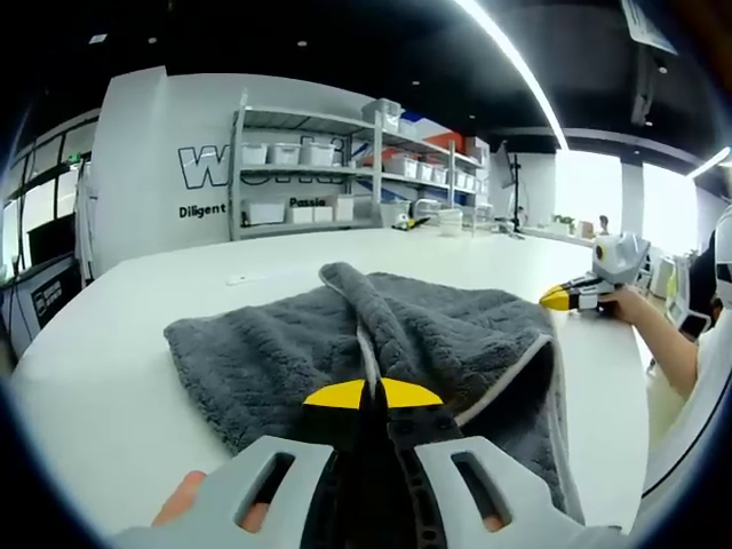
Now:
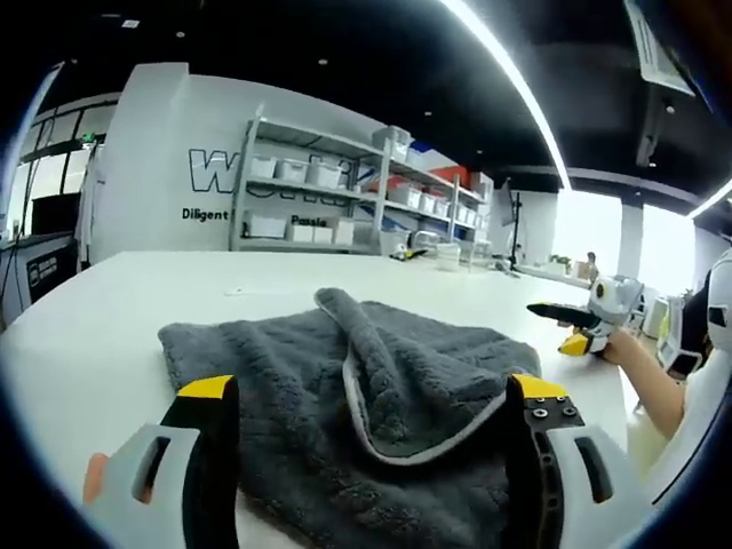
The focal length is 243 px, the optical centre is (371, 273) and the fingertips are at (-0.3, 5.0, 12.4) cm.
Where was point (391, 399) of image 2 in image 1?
[403, 372]
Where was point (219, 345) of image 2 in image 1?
[226, 335]
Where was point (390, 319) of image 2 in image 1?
[398, 288]
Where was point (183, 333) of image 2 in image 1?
[188, 328]
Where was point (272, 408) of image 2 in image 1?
[284, 393]
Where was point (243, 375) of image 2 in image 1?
[252, 362]
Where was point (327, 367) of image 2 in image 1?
[338, 343]
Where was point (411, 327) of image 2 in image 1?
[420, 294]
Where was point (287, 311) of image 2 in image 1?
[292, 292]
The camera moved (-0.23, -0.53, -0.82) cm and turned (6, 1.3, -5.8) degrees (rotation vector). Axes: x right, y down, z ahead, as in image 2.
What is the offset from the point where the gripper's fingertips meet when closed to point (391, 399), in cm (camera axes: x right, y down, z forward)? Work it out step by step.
In image 1: (403, 372)
Lens distortion: small
Corrected for the turn = (403, 372) rotated by (-6, -1.3, 5.8) degrees = (387, 405)
Parallax in y = 405 - 399 = 6 px, too small to triangulate
Depth by eye ≈ 14.3 cm
Right of the camera ≈ 1.3 cm
Down from the camera ≈ 8.2 cm
From the fingertips = (right, down, depth) - fingertips = (1.3, 8.2, 14.3) - (-0.3, 5.0, 12.4) = (1.6, 3.2, 1.9) cm
Between the fingers? no
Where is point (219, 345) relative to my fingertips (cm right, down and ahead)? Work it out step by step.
In image 1: (226, 335)
Lens distortion: too large to triangulate
Depth by eye ≈ 19.5 cm
Right of the camera ≈ -14.8 cm
Down from the camera ≈ 7.0 cm
From the fingertips = (right, down, depth) - fingertips = (-14.8, 7.0, 19.5) - (-0.3, 5.0, 12.4) = (-14.5, 2.0, 7.1) cm
Between the fingers? no
